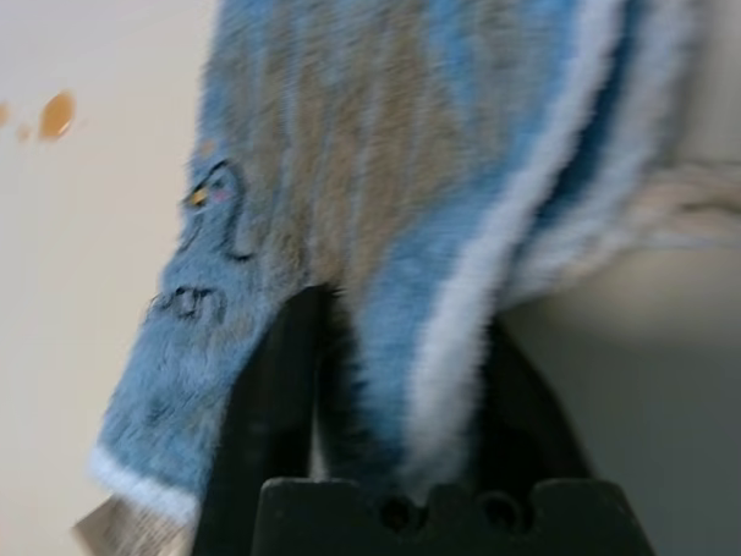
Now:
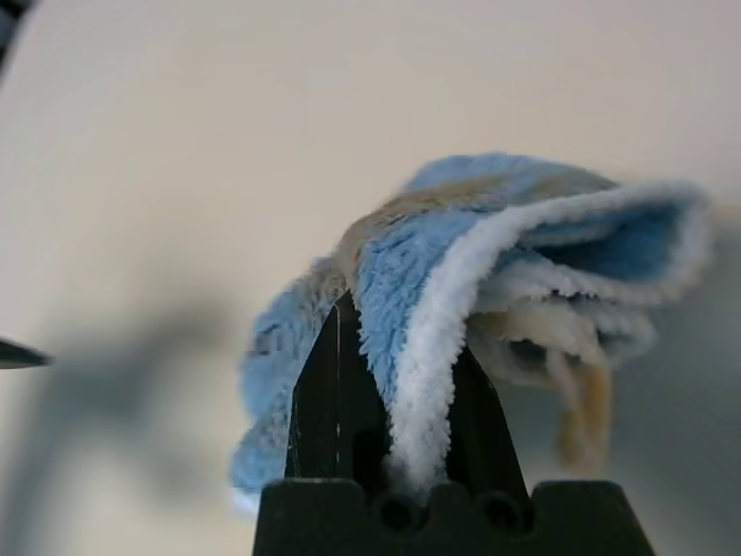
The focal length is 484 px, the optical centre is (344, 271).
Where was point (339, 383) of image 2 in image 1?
on the gripper
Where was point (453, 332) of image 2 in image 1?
moved
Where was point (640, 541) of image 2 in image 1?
on the gripper
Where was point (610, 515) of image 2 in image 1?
on the gripper
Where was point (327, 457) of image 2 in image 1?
on the gripper
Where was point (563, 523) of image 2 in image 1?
on the gripper
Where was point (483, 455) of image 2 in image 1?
on the gripper
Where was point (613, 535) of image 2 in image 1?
on the gripper
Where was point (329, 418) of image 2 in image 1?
on the gripper
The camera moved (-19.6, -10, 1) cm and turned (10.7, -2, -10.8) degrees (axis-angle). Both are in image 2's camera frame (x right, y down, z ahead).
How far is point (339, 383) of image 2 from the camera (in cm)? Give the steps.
Match in image 1: it moves with the camera, so can't triangulate
Depth by eye ~ 8.8 cm
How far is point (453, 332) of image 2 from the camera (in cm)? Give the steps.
Match in image 1: it moved, so can't triangulate
Depth by eye ~ 8.3 cm
